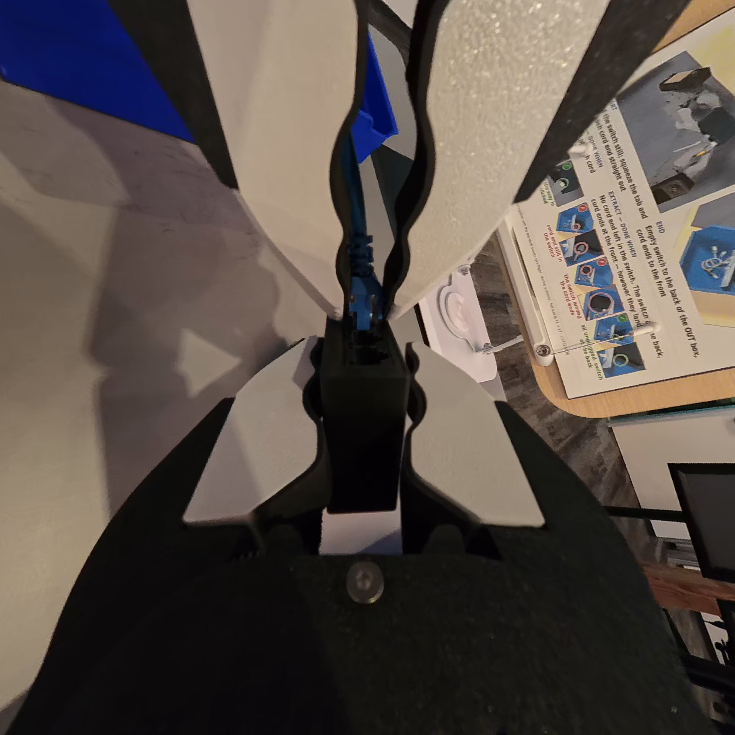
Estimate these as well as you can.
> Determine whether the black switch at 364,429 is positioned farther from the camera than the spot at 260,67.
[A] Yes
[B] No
A
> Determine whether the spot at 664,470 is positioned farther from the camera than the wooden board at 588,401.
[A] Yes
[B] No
A
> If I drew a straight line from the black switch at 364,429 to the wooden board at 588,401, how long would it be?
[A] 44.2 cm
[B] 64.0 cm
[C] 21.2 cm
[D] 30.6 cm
D
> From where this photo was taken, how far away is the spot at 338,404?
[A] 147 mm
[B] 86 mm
B
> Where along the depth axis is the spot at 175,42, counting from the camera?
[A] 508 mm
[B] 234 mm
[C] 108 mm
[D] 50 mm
D
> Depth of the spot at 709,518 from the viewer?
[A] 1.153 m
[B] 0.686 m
B
